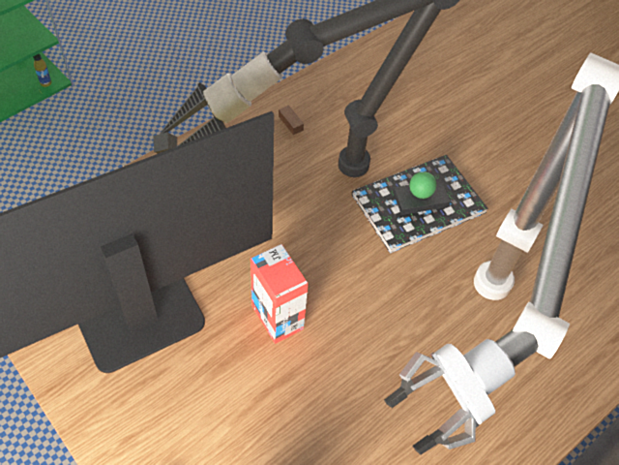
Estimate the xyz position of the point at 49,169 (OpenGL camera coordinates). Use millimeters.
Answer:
(-987, 241, -2763)

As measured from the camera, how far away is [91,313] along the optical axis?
1312 mm

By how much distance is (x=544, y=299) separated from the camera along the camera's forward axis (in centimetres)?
104.1

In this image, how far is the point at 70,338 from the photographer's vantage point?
1.384 meters

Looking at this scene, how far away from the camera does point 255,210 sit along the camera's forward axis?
4.368ft

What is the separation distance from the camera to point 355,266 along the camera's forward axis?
4.939ft

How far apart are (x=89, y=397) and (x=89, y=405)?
0.015 m

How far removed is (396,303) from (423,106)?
556 mm

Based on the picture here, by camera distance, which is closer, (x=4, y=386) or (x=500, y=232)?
(x=500, y=232)

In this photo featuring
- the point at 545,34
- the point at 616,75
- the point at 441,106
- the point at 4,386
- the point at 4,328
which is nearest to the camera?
the point at 616,75

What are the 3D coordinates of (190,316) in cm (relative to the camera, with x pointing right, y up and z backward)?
(-23.2, -16.2, -141.2)

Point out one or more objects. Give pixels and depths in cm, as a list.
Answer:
- cube (164,141): 138.1 cm
- block (291,120): 169.0 cm
- ball (423,184): 152.4 cm
- book (418,223): 155.6 cm

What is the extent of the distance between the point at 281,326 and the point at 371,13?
589 millimetres

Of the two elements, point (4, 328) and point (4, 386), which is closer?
point (4, 328)

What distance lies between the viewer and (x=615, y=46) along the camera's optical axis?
1930 millimetres

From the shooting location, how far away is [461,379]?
99.9cm

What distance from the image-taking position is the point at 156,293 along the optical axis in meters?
1.437

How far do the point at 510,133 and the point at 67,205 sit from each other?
3.575ft
